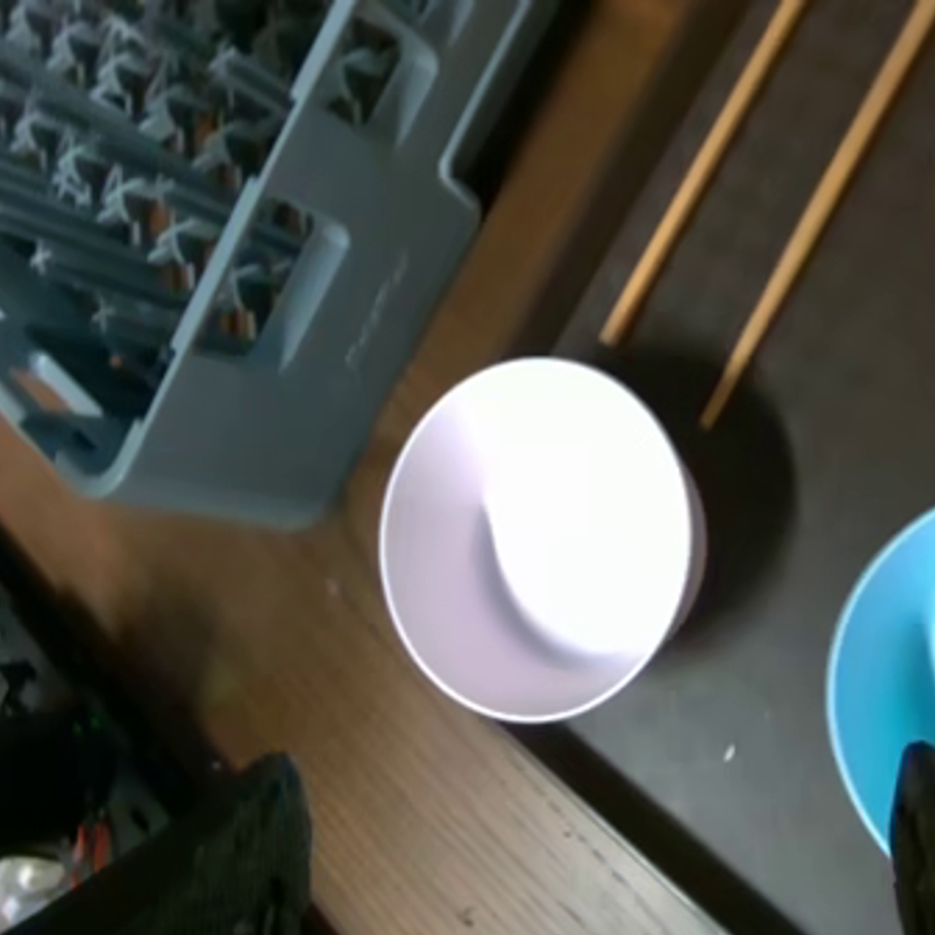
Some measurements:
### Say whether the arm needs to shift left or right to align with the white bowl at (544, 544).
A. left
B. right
A

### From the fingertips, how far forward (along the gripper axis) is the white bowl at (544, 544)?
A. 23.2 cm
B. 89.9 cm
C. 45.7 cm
A

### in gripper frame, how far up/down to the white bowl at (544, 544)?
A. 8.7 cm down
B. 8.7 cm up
A

